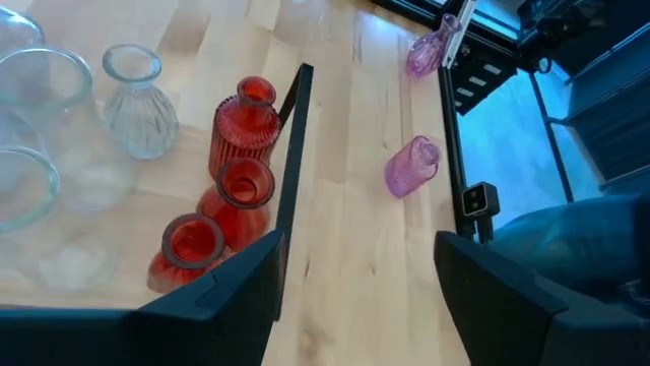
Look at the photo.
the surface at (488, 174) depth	73 in
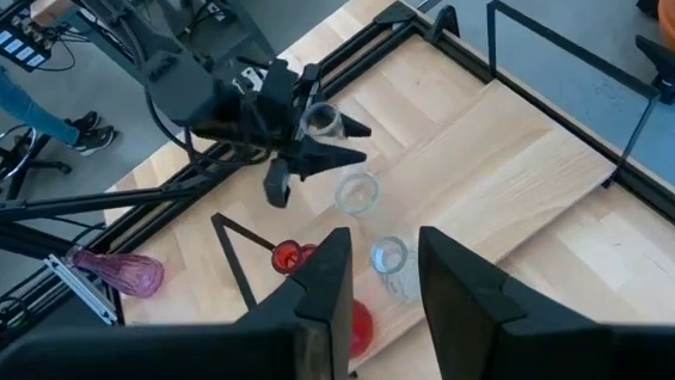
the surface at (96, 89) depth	102 in
